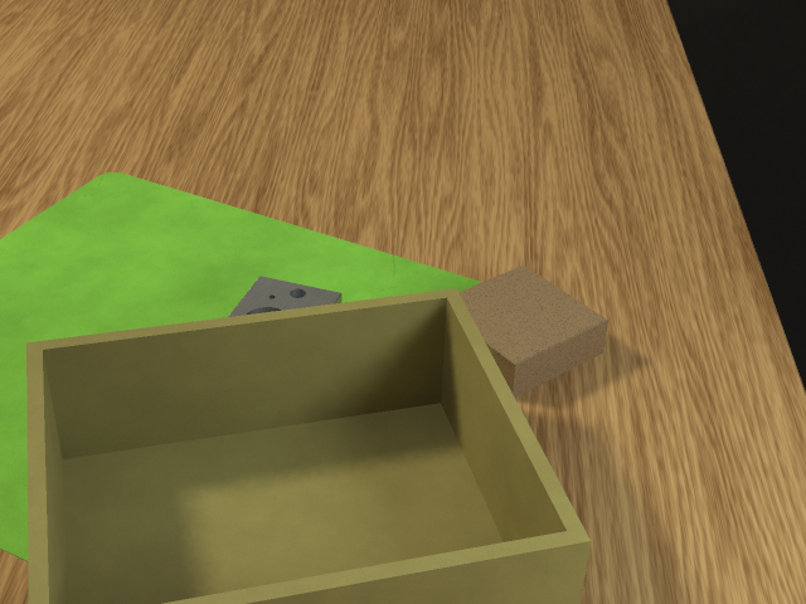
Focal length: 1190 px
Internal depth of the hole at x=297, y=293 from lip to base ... 0.5 cm
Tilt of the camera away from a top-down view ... 55°
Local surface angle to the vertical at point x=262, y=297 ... 89°
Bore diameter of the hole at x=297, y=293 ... 1.0 cm
